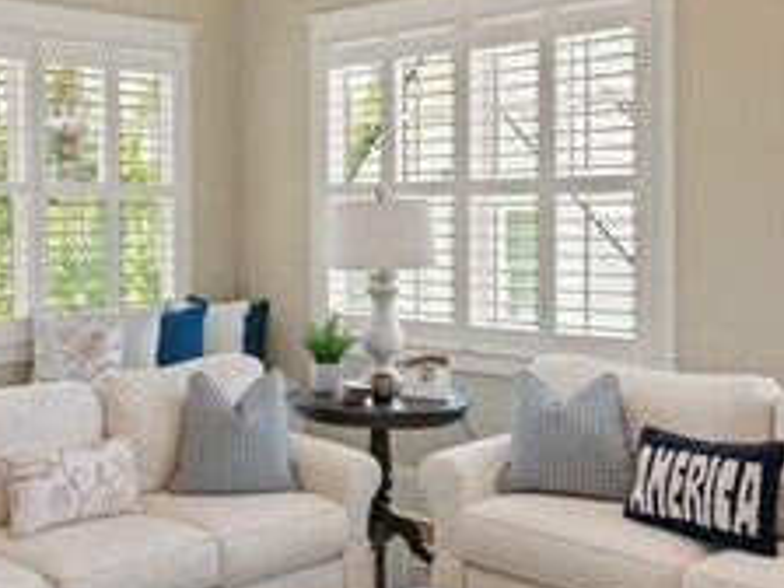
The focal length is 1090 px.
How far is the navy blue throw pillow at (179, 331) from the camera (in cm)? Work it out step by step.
Edges: (182, 299), (182, 362)
Physical size ~ 32.4 cm
Apparent size = 362 - 299 = 63 px
Distance = focal length * physical size / apparent size = 1090 * 32.4 / 63 = 560.6 cm
